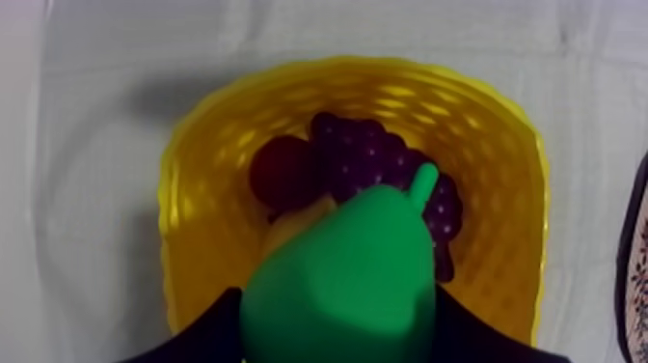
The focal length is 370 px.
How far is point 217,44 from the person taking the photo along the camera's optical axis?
281 millimetres

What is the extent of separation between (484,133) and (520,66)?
0.114 metres

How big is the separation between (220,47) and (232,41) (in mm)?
12

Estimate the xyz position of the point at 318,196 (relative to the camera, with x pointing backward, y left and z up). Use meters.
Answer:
(-0.250, 0.003, -0.008)

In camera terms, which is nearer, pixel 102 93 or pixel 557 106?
pixel 557 106

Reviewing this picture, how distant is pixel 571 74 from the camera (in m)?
0.254

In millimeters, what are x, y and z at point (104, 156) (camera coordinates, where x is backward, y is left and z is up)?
(-301, 202, 26)

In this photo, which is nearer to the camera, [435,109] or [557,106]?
[435,109]

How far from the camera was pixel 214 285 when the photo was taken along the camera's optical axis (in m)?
0.217

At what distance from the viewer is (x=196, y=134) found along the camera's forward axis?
0.618 feet

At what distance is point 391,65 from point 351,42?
109 millimetres

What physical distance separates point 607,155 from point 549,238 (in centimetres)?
9.2

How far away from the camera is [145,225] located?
0.995 feet

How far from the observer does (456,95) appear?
0.183 m

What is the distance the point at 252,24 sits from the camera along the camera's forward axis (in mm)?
277

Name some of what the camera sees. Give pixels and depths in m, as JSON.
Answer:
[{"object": "small red fruit", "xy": [279, 172], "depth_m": 0.243}]

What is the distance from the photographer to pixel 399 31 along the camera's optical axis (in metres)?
0.266

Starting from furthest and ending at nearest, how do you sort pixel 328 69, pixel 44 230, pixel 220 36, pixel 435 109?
pixel 44 230 → pixel 220 36 → pixel 435 109 → pixel 328 69
